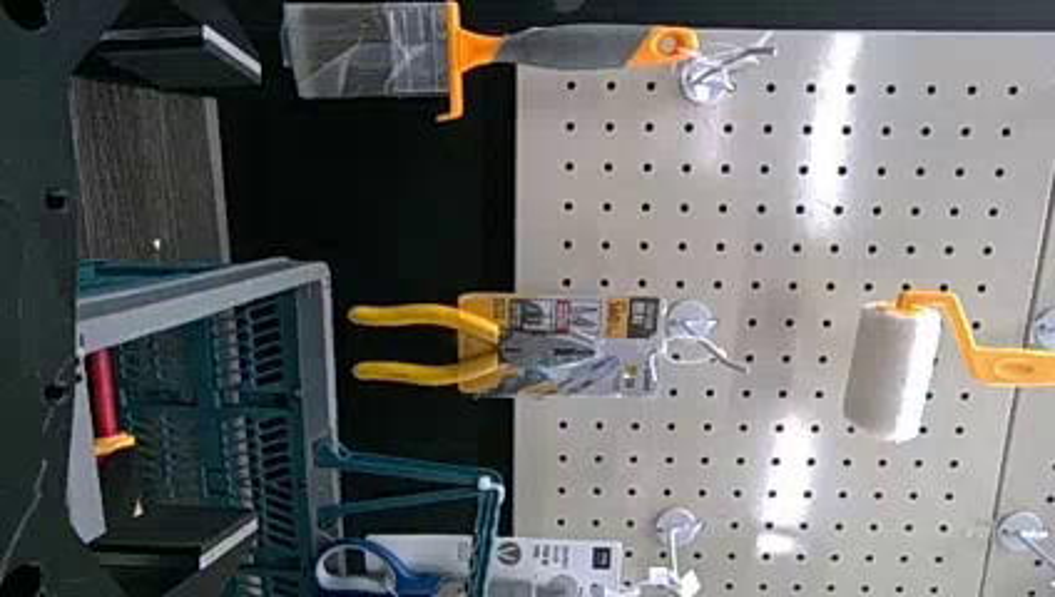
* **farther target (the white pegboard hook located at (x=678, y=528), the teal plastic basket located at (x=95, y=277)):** white pegboard hook
